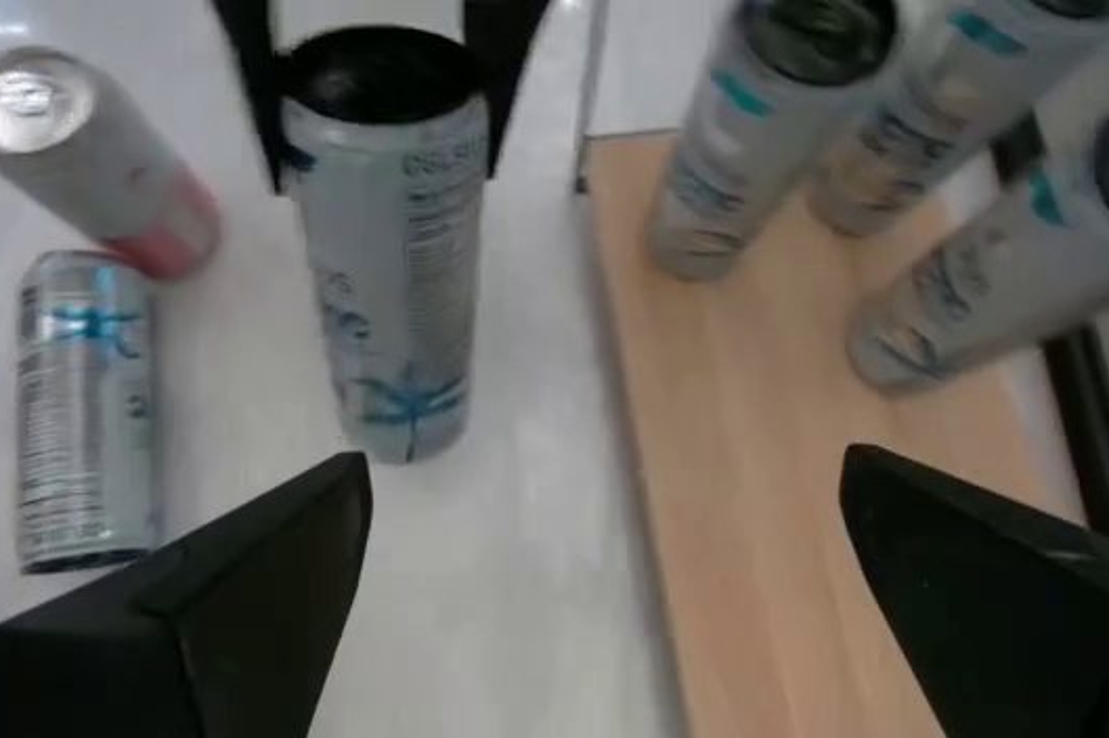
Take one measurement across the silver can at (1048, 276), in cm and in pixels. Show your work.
Real span ~ 5.4 cm
Opposite edges: (1010, 189), (1070, 325)
Span in the image = sqrt((1070 - 1010)**2 + (325 - 189)**2) = 149 px
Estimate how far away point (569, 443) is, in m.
0.38
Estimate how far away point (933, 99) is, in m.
0.27
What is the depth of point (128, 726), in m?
0.05
